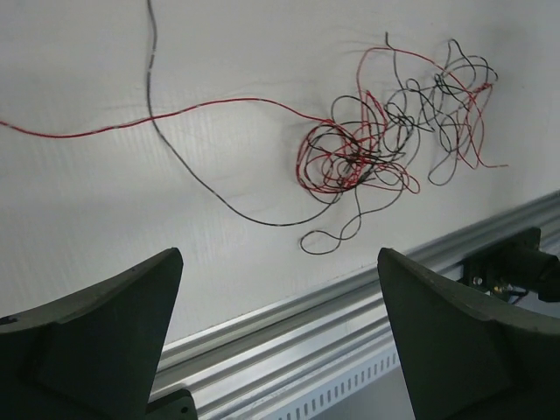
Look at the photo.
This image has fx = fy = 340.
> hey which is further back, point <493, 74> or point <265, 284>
point <493, 74>
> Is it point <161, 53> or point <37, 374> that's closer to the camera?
point <37, 374>
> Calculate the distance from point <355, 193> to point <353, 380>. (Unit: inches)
9.7
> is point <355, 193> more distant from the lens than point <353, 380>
nope
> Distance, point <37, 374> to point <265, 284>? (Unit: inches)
11.0
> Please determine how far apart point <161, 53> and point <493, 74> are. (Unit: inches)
16.2
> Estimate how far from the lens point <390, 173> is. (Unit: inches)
15.1
